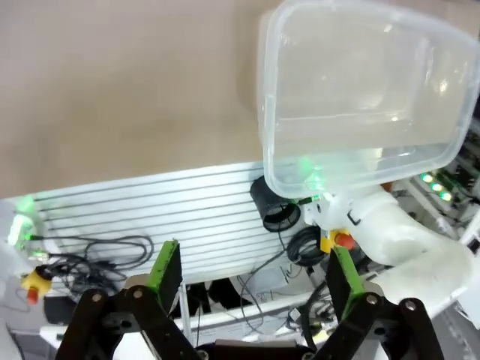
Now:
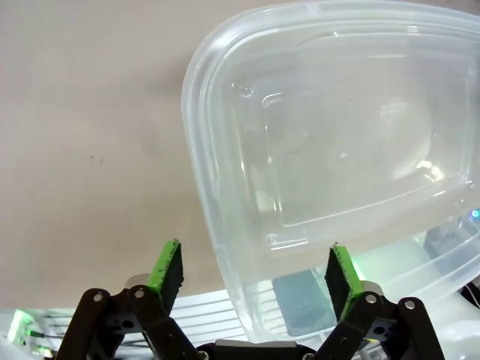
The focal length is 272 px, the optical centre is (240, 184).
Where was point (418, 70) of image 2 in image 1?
[379, 36]
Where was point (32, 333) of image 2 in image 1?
[31, 237]
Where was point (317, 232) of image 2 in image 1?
[300, 127]
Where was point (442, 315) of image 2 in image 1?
[385, 216]
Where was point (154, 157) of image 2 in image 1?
[208, 59]
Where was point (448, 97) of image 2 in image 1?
[400, 57]
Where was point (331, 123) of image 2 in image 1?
[318, 57]
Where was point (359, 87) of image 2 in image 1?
[339, 39]
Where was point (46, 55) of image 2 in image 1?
out of view
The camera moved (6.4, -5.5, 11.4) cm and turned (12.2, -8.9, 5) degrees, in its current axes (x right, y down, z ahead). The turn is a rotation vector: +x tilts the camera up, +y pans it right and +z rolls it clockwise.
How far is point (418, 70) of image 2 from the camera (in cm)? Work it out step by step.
In image 1: (379, 36)
Lens distortion: too large to triangulate
Depth by eye: about 19.2 cm
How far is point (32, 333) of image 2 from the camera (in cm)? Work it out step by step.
In image 1: (31, 237)
Lens distortion: too large to triangulate
Depth by eye: about 39.3 cm
